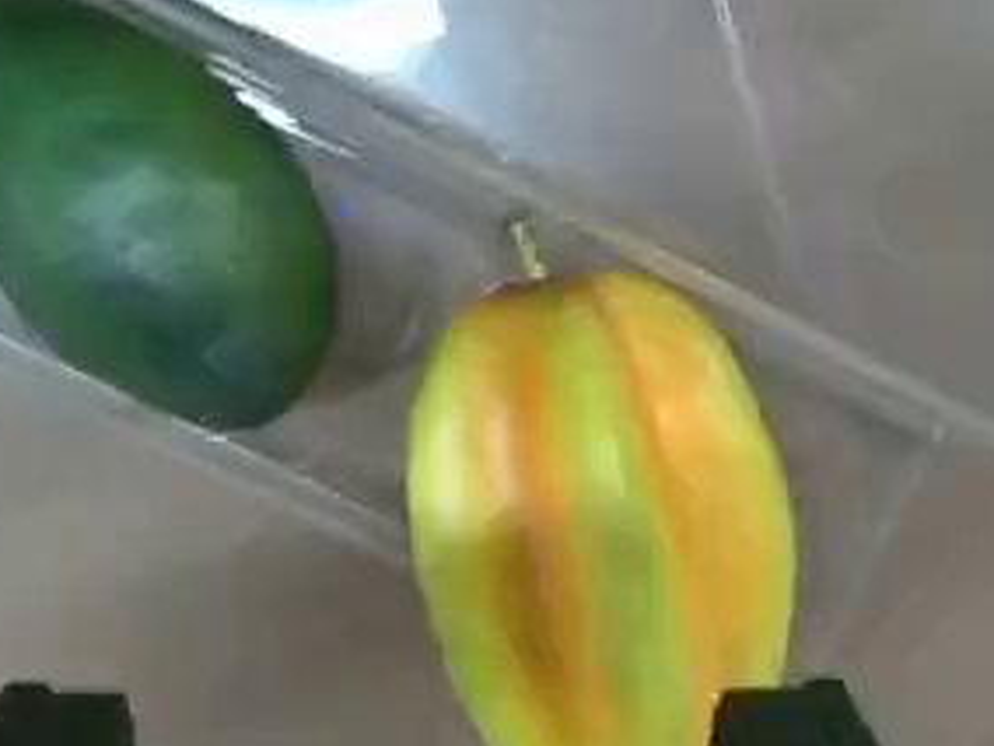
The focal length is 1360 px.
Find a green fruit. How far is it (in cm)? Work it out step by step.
Pixel: (145, 222)
Endpoints: (11, 300), (226, 85)
Apparent size = √((226 - 11)² + (300 - 85)²) = 304 px
Physical size ≈ 5.3 cm
Distance = focal length × physical size / apparent size = 1360 × 5.3 / 304 = 23.7 cm
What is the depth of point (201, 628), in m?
0.32
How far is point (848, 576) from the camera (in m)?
0.34
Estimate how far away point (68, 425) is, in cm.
31.3
